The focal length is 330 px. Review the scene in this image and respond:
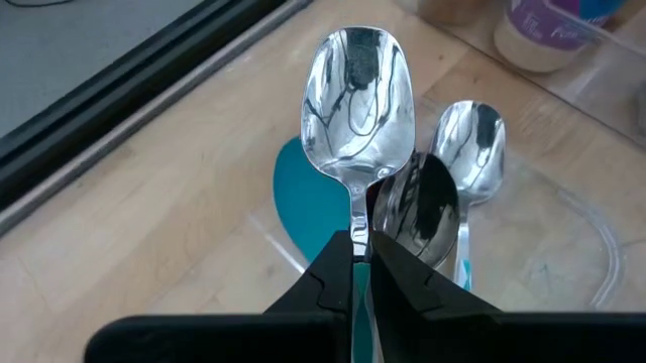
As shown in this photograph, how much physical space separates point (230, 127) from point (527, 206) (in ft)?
0.546

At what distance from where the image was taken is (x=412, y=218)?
5.51 inches

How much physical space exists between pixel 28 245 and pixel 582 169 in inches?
11.47

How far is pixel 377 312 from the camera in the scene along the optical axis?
3.40 inches

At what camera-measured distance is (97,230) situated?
0.169 m

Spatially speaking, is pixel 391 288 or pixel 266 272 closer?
pixel 391 288

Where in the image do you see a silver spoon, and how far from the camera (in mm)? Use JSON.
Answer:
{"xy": [359, 100], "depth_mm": 112}

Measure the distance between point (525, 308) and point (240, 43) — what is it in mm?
219

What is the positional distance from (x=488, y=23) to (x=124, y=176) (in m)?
0.222

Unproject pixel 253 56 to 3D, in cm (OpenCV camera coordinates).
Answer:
(-4.7, -8.4, 21.4)

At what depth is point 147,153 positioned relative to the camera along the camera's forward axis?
0.614 ft

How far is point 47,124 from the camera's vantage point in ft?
0.575

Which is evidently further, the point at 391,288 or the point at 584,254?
the point at 584,254

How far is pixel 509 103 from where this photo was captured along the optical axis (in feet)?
0.620

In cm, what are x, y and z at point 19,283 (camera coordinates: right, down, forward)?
(-15.0, 4.9, 15.9)

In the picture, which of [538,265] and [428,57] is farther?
[428,57]

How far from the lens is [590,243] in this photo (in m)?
0.156

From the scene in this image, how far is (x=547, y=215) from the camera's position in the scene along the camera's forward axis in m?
0.162
